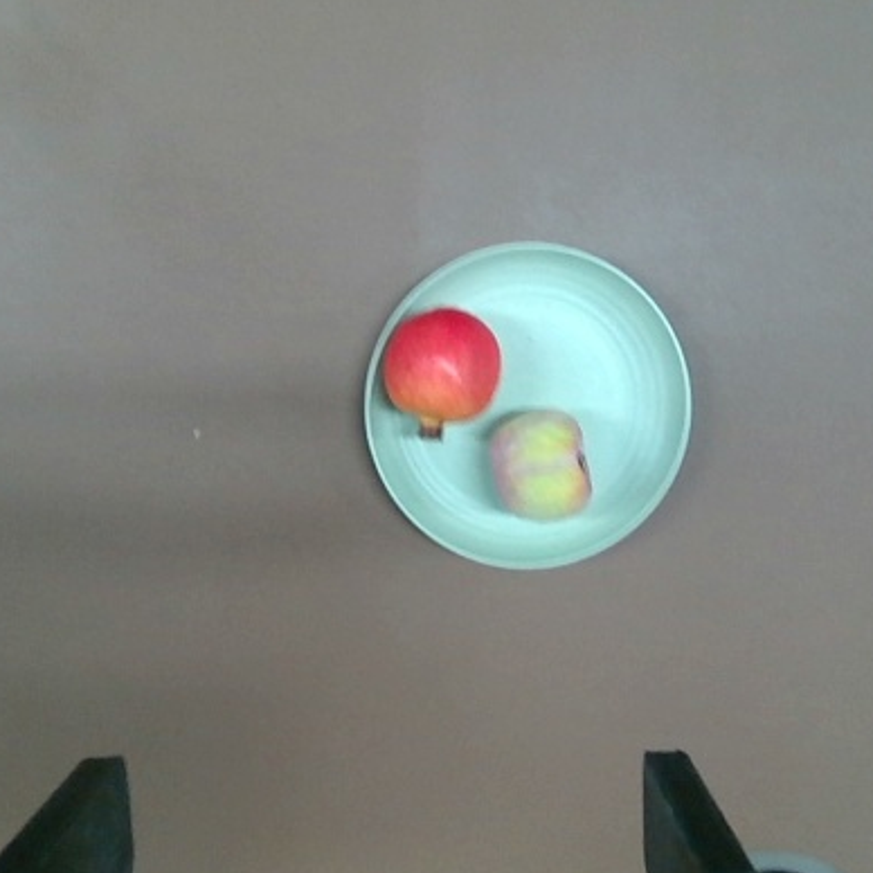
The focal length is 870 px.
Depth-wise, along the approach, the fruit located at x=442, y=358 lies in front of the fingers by 40.3 centimetres.
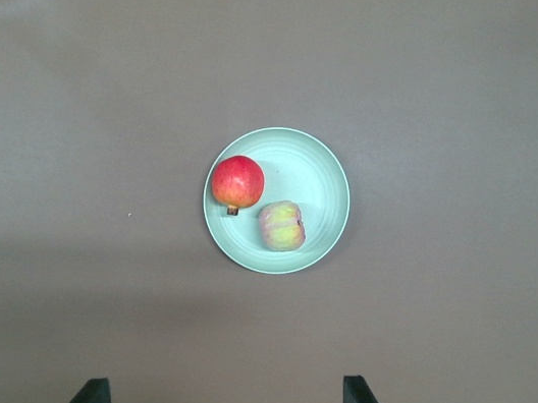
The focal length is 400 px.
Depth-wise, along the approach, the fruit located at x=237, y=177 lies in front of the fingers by 41.6 centimetres.
